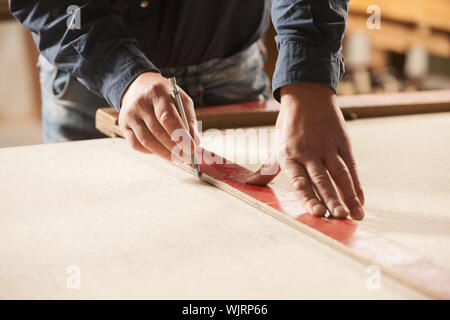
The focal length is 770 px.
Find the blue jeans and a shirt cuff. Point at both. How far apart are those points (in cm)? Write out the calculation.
Blue jeans: pixel (193, 79), depth: about 136.7 cm
Shirt cuff: pixel (306, 66), depth: about 97.4 cm
Difference across the image: about 16.2 cm
Depth difference = 136.7 - 97.4 = 39.3 cm
Total distance = sqrt(difference across the image^2 + depth difference^2) = sqrt(16.2^2 + 39.3^2) = 42.5 cm
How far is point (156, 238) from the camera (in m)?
0.823
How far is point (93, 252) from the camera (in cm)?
79.6
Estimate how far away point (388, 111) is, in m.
1.380
